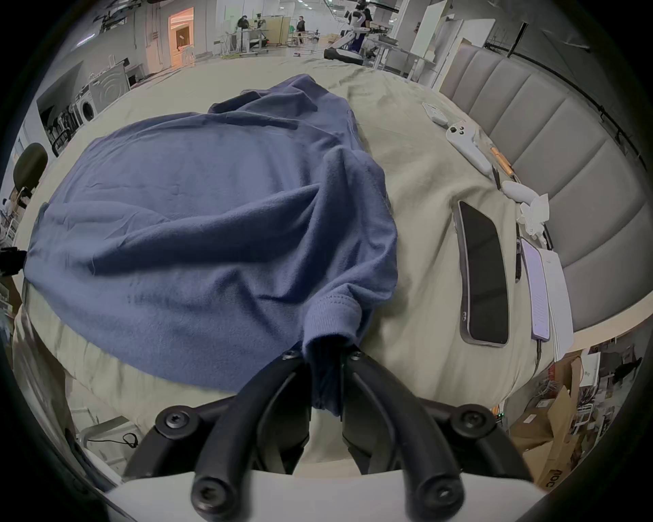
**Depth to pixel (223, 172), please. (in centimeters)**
~16.8 centimeters

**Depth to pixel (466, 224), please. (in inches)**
~7.0 inches

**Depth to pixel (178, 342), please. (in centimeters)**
~10.1 centimeters

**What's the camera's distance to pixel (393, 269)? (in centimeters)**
~12.7 centimeters

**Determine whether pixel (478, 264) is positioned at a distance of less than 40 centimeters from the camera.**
Yes

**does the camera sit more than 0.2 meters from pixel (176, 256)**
No

